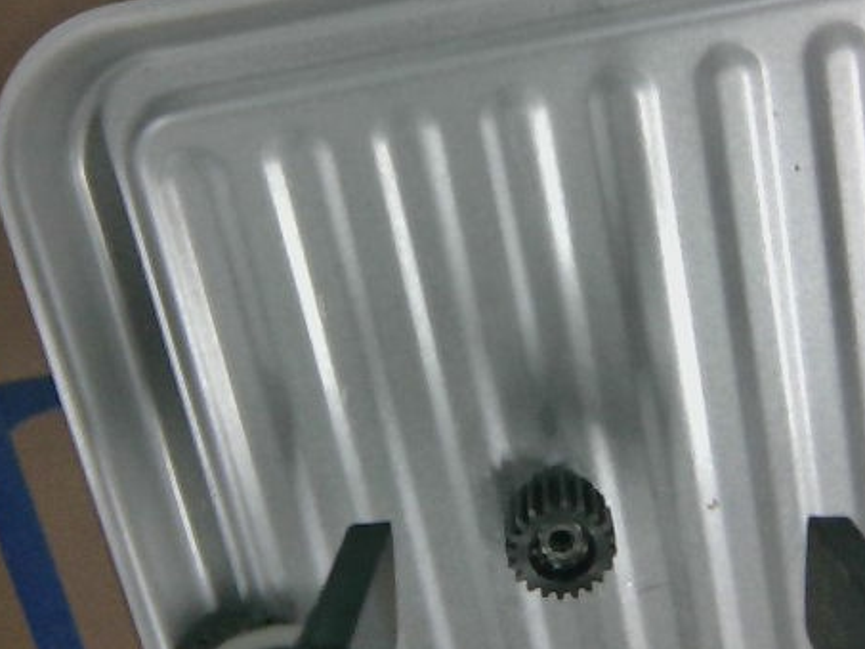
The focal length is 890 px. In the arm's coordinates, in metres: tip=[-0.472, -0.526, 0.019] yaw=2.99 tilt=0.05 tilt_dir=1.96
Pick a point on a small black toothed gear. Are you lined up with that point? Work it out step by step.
Small black toothed gear: pixel (558, 522)
Going straight down, the gripper lands at: (591, 528)
Error right in the picture ≈ -0.006 m
Error up in the picture ≈ 0.001 m
Picture right, in the arm's axes = (cos(yaw), sin(yaw)) = (cos(2.99), sin(2.99)) = (-0.989, 0.151)
Picture up, in the arm's axes = (-sin(yaw), cos(yaw)) = (-0.151, -0.989)
Move = error right × picture right + error up × picture up = -0.006 × (-0.989, 0.151) + 0.001 × (-0.151, -0.989) = (0.006, -0.002) m
Goal = tip + move = (-0.472, -0.526) + (0.006, -0.002) = (-0.466, -0.528) m
Distance to move = √(0.006² + (-0.002)²) = 0.006 m
Lined up (within 0.02 m)? 0.006 < 0.02, so yes
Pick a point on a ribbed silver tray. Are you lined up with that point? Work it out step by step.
Ribbed silver tray: pixel (652, 197)
Going straight down, the gripper lands at: (591, 528)
Error right in the picture ≈ 0.014 m
Error up in the picture ≈ 0.063 m
Picture right, in the arm's axes = (cos(yaw), sin(yaw)) = (cos(2.99), sin(2.99)) = (-0.989, 0.151)
Picture up, in the arm's axes = (-sin(yaw), cos(yaw)) = (-0.151, -0.989)
Move = error right × picture right + error up × picture up = 0.014 × (-0.989, 0.151) + 0.063 × (-0.151, -0.989) = (-0.023, -0.060) m
Goal = tip + move = (-0.472, -0.526) + (-0.023, -0.060) = (-0.495, -0.586) m
Distance to move = √((-0.023)² + (-0.060)²) = 0.064 m
Lined up (within 0.02 m)? 0.064 ≥ 0.02, so no
